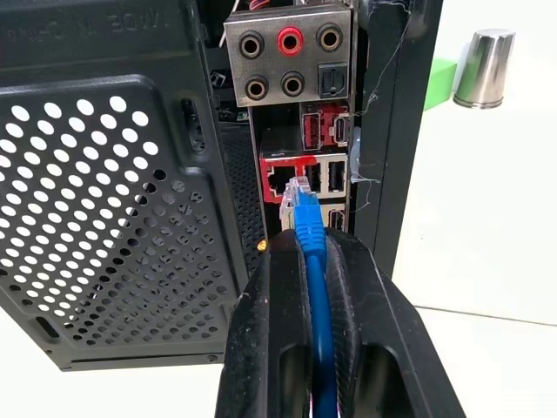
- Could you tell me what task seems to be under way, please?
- Plugging in or unplugging a network cable
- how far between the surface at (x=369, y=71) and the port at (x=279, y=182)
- 4.8 cm
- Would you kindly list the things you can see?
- Computer case, ports, blue cable, gripper, metal cylinder, green object
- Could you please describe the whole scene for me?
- A black gripper holds a blue cable with a clear plug in front of the back panel of a black computer case. The panel has round audio jacks and several other ports, one of them outlined in red. A shiny metal cylinder and a green object sit on the white surface to the right.
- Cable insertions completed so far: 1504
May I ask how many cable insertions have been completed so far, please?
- 1504 insertions
